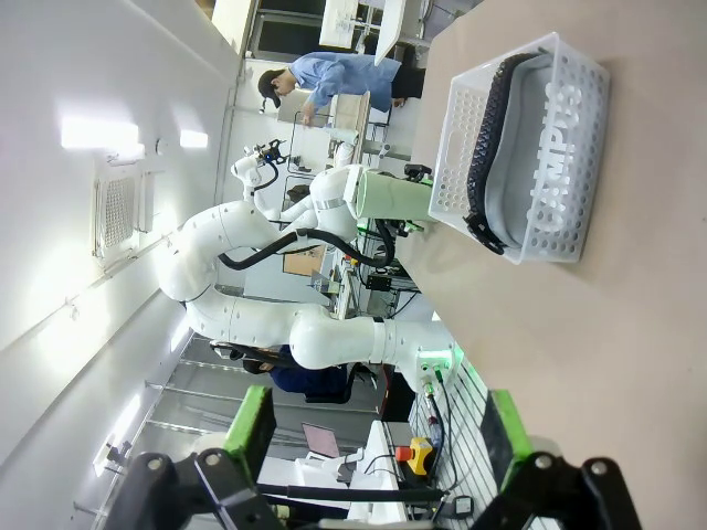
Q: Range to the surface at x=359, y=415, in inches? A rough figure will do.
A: 149 inches
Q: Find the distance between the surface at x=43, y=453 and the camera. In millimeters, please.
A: 1758 millimeters
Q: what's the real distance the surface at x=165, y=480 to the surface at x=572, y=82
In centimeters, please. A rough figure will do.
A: 39 centimeters
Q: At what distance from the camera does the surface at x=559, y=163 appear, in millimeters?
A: 319 millimeters
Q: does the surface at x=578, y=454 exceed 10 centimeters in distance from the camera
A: yes
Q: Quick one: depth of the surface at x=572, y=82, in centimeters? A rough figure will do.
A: 29 centimeters
